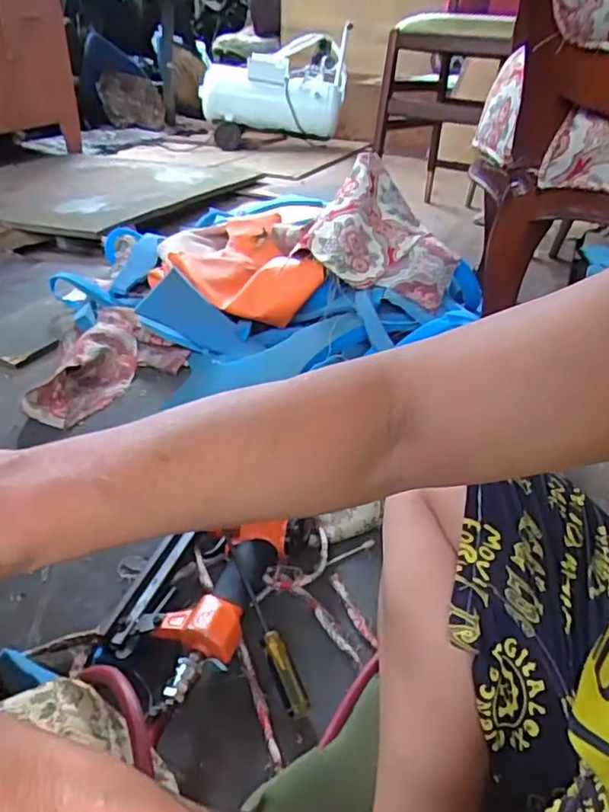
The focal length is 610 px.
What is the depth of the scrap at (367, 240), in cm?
98.2
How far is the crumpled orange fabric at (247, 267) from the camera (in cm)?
107.9
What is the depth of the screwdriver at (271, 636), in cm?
58.7
